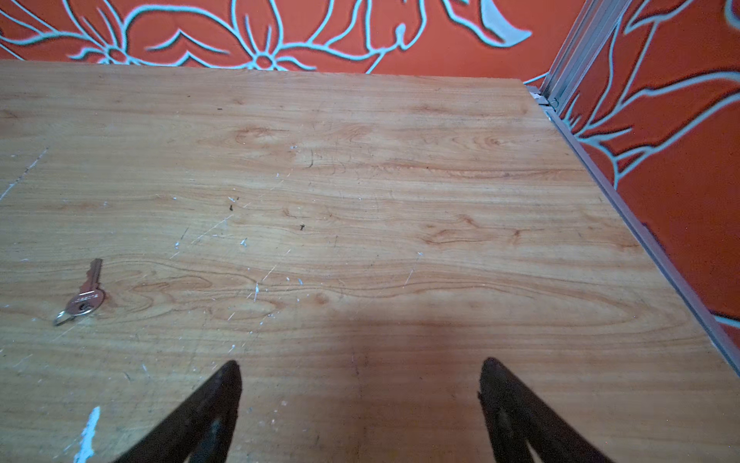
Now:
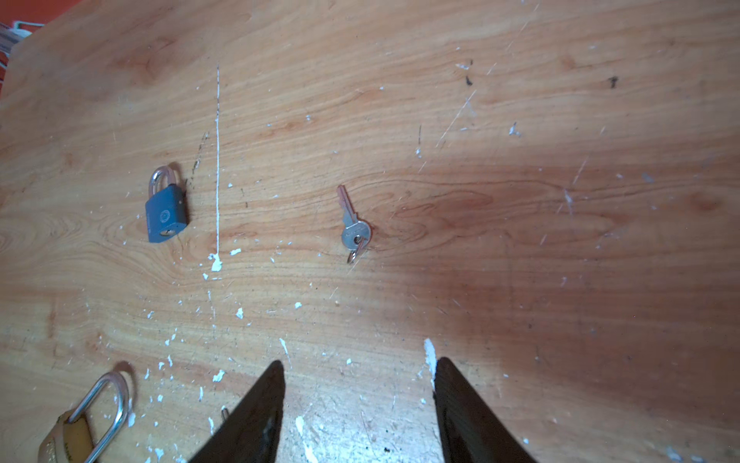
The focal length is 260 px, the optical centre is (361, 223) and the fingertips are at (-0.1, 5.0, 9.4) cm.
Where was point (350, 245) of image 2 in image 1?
[73, 311]
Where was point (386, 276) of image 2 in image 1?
[92, 343]
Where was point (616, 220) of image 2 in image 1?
[277, 306]
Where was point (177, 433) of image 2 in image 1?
out of view
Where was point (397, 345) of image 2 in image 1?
[61, 417]
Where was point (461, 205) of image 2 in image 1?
[188, 286]
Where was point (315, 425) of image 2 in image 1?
out of view
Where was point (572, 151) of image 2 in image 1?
[269, 260]
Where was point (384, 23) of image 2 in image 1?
[198, 162]
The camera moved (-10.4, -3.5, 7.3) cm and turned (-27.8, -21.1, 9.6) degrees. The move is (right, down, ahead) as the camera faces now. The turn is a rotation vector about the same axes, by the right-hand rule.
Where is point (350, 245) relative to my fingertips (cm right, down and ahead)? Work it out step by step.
In image 1: (73, 311)
Lens distortion: small
With the camera's turn undone = (73, 311) rotated by (27.8, 21.1, -9.6) degrees = (243, 202)
Parallax in x = 243 - 350 = -107 px
Pixels from centre = 243 - 361 = -118 px
Depth = (focal length * move right - pixels from centre * move ahead) / parallax = (260 * (-10.4) - (-118) * 7.3) / (-107) = (-2704 - (-861.4)) / (-107) = -1842.6 / (-107) = 17.2 cm
Right of the camera ≈ -0.7 cm
Down from the camera ≈ 1.3 cm
Offset = (right, down, depth) - fingertips = (-0.7, 1.3, 17.2) - (-0.1, 5.0, 9.4) = (-0.6, -3.7, 7.8) cm
Between the fingers? no
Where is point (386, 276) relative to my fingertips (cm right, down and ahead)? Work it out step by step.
In image 1: (92, 343)
Lens distortion: small
With the camera's turn undone = (92, 343) rotated by (27.8, 21.1, -9.6) degrees = (262, 222)
Parallax in x = 262 - 386 = -124 px
Pixels from centre = 262 - 361 = -99 px
Depth = (focal length * move right - pixels from centre * move ahead) / parallax = (260 * (-10.4) - (-99) * 7.3) / (-124) = (-2704 - (-722.7)) / (-124) = -1981.3 / (-124) = 16.0 cm
Right of the camera ≈ 1.5 cm
Down from the camera ≈ 3.1 cm
Offset = (right, down, depth) - fingertips = (1.5, 3.1, 16.0) - (-0.1, 5.0, 9.4) = (1.6, -1.9, 6.6) cm
Between the fingers? no
